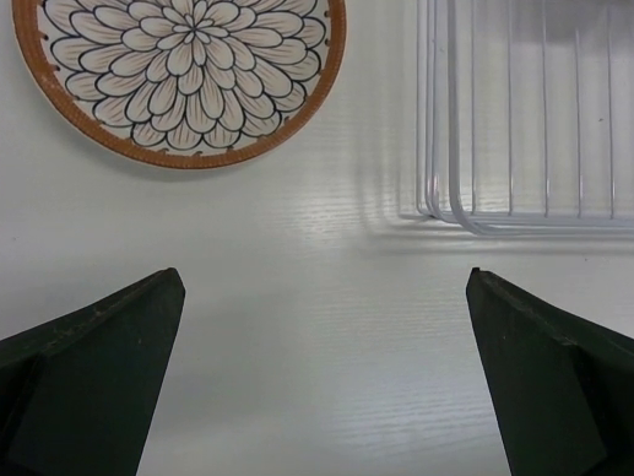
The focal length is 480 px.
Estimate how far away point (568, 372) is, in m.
0.08
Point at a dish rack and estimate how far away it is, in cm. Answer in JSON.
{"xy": [569, 119], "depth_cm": 39.6}
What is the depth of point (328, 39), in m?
0.33
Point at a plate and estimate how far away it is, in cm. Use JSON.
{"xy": [185, 43], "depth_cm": 32.7}
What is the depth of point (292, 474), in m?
0.33
